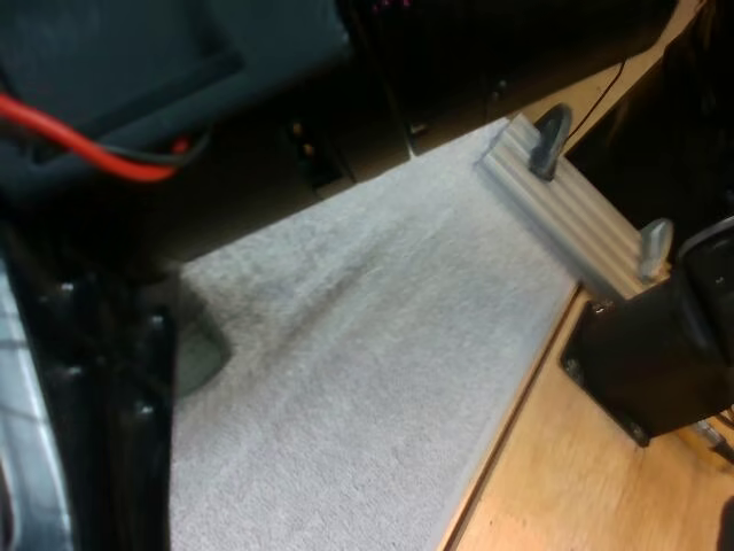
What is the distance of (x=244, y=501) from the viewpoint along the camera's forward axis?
0.304 metres

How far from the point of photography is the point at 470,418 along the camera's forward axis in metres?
0.402

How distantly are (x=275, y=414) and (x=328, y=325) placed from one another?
0.194 ft

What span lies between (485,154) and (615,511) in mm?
256

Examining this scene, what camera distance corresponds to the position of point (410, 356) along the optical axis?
15.56 inches

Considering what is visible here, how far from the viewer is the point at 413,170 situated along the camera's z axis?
456mm

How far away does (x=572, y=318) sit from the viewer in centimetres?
49.2

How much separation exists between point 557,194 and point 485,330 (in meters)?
0.155

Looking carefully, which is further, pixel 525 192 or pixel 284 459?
pixel 525 192

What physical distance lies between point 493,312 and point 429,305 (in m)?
0.052

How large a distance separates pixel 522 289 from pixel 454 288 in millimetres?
60

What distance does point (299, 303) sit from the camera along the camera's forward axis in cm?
36.1

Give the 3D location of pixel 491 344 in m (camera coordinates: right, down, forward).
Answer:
(0.068, 0.035, 0.434)

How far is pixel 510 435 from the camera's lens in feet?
1.364

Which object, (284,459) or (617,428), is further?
(617,428)

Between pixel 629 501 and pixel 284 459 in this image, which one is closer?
pixel 284 459

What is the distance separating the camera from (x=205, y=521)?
0.294 meters

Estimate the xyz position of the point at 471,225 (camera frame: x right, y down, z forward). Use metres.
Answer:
(0.061, -0.042, 0.470)

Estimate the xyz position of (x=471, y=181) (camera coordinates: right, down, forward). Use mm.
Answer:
(63, -74, 488)

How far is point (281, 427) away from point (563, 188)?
0.320 metres

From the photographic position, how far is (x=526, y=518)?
395 millimetres
